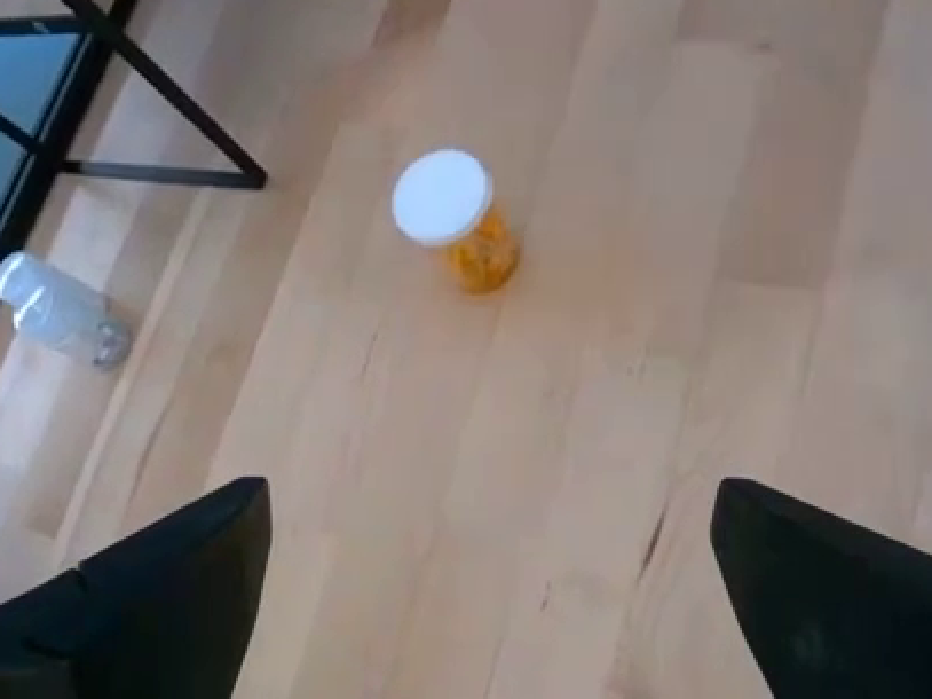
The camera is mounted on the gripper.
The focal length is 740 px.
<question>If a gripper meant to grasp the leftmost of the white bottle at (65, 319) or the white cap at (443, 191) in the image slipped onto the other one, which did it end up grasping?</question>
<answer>the white cap</answer>
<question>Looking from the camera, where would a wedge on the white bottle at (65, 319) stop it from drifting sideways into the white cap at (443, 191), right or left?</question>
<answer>right</answer>
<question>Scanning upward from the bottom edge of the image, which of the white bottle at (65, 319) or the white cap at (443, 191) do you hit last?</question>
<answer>the white cap</answer>
